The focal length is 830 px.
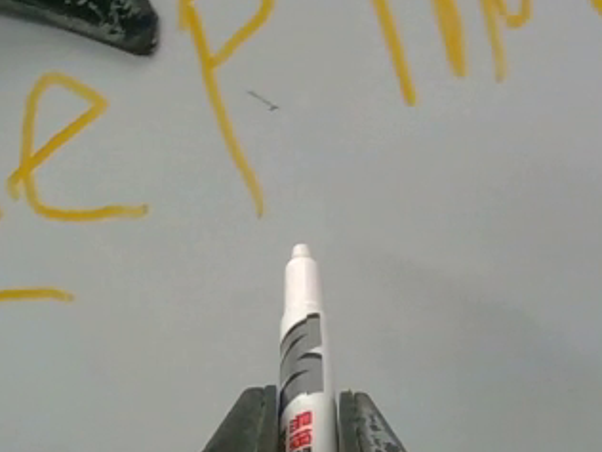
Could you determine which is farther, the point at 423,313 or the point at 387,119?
the point at 423,313

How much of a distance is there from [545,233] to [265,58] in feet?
0.372

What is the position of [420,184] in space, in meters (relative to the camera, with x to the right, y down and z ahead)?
(0.041, -0.014, 0.281)

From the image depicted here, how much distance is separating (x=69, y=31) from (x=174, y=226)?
0.071 meters

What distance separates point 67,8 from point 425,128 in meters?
0.117

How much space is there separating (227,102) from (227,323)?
80 millimetres

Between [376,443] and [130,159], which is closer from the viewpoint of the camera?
[376,443]

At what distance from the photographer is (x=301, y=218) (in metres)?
0.286

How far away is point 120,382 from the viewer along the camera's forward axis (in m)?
0.306

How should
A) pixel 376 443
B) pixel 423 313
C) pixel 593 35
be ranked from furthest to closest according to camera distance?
1. pixel 423 313
2. pixel 593 35
3. pixel 376 443

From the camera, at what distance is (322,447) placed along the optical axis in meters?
0.110

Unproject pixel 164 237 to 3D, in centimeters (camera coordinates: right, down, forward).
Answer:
(-4.7, 0.4, 28.8)

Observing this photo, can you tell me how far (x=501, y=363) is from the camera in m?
0.305

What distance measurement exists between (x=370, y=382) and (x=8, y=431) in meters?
0.138

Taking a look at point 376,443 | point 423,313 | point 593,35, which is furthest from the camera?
point 423,313

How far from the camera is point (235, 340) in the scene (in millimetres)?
302

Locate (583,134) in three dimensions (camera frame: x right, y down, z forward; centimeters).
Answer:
(9.4, -3.0, 27.2)

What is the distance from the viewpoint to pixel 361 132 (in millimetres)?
275

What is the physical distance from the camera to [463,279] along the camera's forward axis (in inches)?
11.57

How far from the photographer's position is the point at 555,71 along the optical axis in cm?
26.5

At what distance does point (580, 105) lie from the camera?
26.9 centimetres

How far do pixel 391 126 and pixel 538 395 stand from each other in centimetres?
11.9

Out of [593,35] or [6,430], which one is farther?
[6,430]
